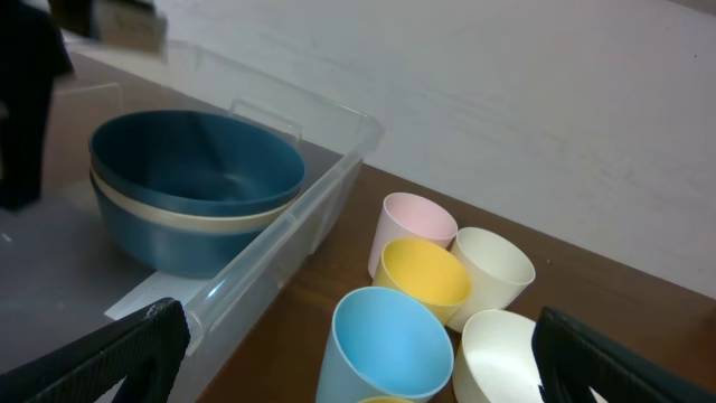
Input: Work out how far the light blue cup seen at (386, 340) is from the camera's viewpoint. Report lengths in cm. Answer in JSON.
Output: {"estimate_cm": 25.8}
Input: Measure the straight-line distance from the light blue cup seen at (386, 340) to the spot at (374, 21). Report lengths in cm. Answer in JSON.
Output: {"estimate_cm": 43.9}
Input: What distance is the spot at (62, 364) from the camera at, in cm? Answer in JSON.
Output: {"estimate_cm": 6.5}
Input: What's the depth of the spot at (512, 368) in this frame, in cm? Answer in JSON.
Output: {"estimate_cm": 33.1}
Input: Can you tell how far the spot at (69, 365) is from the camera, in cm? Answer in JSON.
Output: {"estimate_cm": 6.5}
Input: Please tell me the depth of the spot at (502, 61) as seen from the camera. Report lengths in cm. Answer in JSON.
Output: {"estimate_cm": 50.5}
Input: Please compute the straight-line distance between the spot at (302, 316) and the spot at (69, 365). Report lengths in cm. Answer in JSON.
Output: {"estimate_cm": 26.0}
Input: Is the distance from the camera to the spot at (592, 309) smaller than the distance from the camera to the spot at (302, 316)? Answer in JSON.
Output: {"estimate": false}
